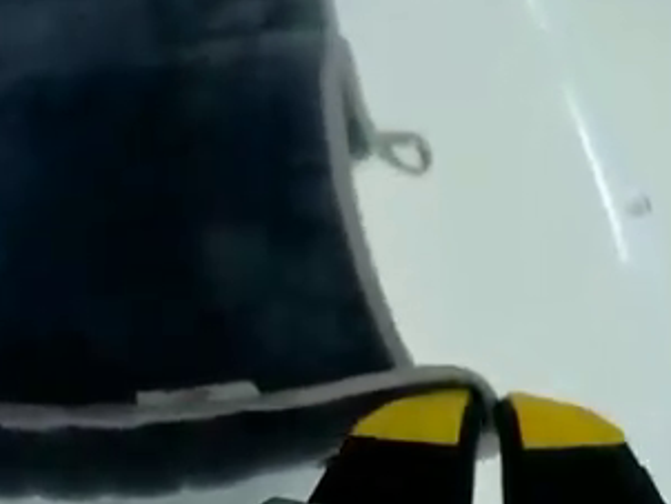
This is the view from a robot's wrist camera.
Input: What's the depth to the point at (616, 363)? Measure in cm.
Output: approx. 25.1 cm
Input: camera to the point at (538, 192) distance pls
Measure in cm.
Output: approx. 26.7 cm
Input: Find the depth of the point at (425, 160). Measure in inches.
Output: approx. 10.3 in
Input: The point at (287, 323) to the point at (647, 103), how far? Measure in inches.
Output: approx. 12.4 in
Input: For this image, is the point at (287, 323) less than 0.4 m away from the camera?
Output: yes
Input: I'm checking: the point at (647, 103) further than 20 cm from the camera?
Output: yes
